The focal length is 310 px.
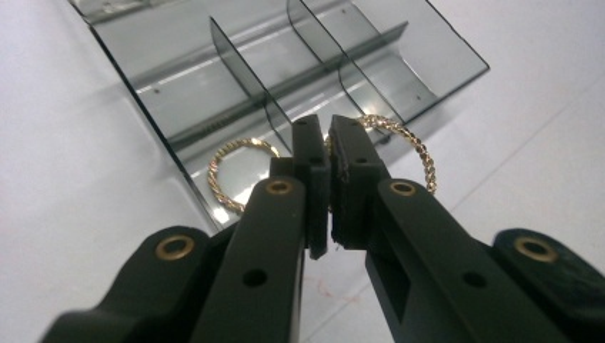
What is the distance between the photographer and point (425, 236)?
0.206 ft

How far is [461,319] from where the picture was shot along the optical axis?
46mm

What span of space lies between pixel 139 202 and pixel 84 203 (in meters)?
0.025

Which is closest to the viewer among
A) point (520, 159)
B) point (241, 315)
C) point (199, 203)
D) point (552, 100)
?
point (241, 315)

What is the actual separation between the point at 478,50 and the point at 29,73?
0.315 metres

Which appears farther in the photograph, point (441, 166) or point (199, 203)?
point (441, 166)

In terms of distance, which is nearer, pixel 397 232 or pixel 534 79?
pixel 397 232

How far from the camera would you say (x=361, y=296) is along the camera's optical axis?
0.544ft

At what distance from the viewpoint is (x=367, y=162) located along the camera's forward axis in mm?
86

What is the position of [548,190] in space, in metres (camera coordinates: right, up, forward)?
(0.174, -0.013, 0.217)

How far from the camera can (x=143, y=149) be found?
171 millimetres

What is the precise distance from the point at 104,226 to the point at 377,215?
0.459 ft

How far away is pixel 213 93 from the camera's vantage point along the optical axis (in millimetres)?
192

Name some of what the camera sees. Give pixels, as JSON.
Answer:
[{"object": "gold twisted ring", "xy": [410, 147]}]

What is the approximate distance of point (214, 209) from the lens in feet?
0.548

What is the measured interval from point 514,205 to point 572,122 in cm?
10.6

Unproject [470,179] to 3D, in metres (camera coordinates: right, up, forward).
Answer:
(0.113, -0.005, 0.208)

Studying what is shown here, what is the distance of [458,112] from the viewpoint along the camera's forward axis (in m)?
0.227
